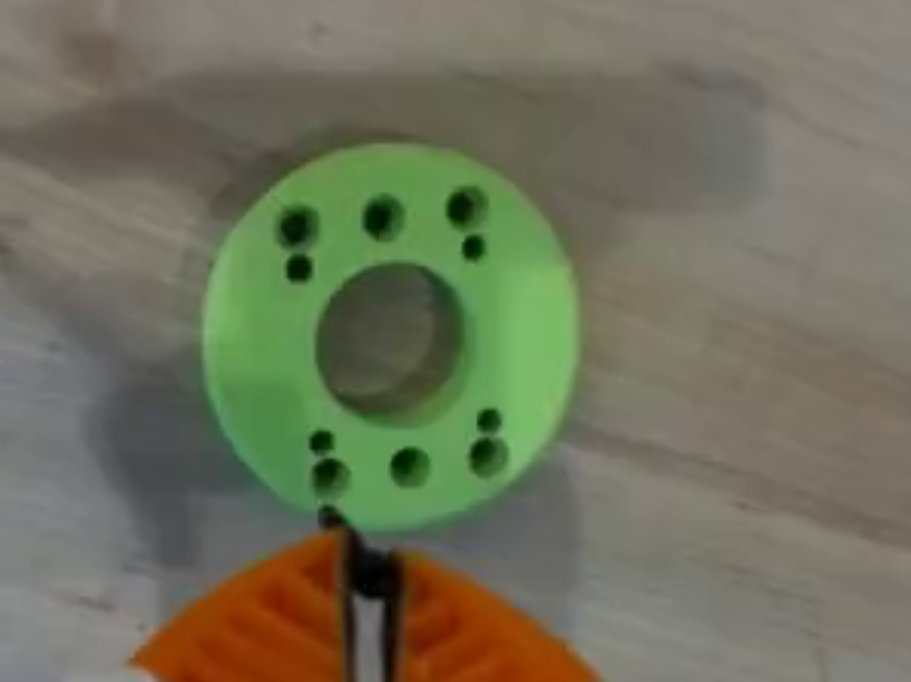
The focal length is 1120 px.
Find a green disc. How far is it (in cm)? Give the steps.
Location: (392, 203)
Edge pixels: (206, 337), (576, 337)
Apparent size = 576 - 206 = 370 px
True size ≈ 8.6 cm
Distance = focal length * true size / apparent size = 1120 * 8.6 / 370 = 26.0 cm
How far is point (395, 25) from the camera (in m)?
0.26
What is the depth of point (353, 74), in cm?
25.8
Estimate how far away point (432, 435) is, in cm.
26.4
